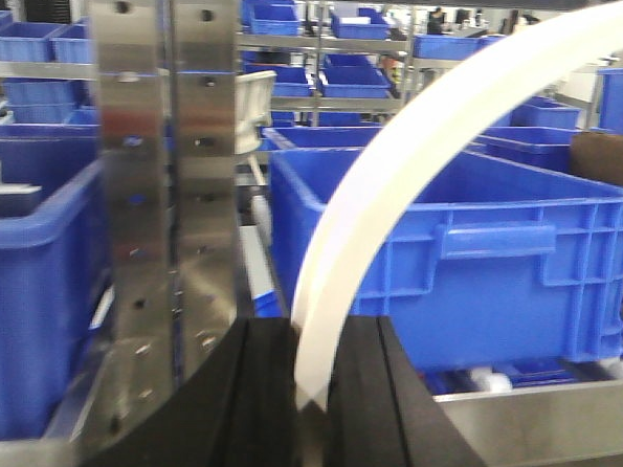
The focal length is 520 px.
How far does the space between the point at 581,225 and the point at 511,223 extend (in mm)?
76

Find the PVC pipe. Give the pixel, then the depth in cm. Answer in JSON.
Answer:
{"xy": [398, 154], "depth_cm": 9.4}

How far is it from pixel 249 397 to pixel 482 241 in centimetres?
41.0

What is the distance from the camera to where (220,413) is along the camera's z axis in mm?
80

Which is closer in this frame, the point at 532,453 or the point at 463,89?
the point at 463,89

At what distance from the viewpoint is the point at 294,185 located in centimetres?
52.5

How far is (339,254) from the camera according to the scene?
96 mm

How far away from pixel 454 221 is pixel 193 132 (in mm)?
246

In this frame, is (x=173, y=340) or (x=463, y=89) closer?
(x=463, y=89)

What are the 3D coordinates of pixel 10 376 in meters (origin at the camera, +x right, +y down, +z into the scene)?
(-0.211, 0.100, 0.368)

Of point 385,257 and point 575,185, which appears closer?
point 385,257

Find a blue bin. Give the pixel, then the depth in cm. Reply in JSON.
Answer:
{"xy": [482, 260], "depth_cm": 44.5}

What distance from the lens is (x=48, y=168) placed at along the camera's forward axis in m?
0.75

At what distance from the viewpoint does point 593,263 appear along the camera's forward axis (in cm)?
46.8

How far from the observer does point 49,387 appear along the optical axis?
394 mm

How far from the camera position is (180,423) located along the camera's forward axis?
0.252 feet

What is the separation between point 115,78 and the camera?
0.37 metres

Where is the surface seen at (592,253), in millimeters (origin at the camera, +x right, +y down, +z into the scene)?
(247, 18, 465)

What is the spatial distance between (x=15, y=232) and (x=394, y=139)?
1.028ft
